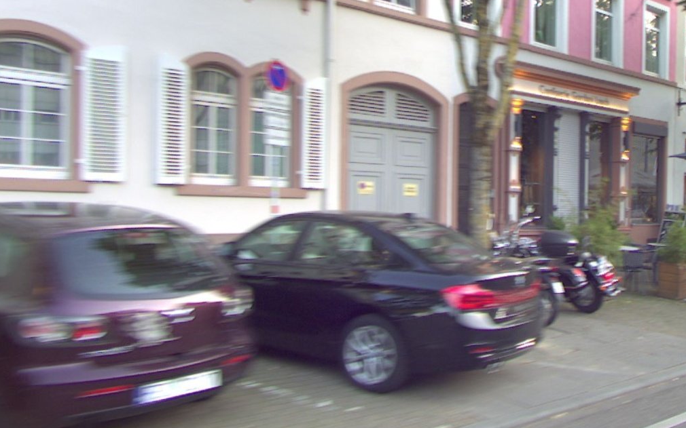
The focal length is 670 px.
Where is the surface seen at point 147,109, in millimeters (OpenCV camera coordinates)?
(-2783, -1461, 10267)

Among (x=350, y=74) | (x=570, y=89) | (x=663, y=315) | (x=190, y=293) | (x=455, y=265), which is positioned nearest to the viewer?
(x=190, y=293)

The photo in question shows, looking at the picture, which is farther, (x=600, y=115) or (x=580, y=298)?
(x=600, y=115)

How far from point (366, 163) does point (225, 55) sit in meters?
3.22

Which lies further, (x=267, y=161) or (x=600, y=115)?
(x=600, y=115)

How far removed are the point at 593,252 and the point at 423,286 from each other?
4.62 m

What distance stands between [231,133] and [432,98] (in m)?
4.29

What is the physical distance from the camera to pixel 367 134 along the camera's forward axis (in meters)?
12.6

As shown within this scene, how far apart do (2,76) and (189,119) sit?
239cm

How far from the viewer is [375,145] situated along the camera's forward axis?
12644mm

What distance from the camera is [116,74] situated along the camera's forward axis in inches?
390

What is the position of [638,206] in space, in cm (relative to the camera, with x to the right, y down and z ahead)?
(847, -21, 1843)

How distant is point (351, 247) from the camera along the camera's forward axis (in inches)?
238

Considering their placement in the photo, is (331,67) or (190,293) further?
(331,67)

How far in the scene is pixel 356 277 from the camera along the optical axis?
18.8ft

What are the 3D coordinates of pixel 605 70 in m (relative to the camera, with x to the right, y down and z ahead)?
(6.52, -3.43, 16.03)

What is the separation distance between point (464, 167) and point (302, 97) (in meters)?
4.05

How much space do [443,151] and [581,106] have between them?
4.36 meters

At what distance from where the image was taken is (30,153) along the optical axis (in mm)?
10066

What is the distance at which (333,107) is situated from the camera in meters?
11.9

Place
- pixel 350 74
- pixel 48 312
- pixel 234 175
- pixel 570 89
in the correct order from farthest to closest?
1. pixel 570 89
2. pixel 350 74
3. pixel 234 175
4. pixel 48 312

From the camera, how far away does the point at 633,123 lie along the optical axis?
54.9ft

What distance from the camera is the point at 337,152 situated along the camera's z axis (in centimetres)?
1193
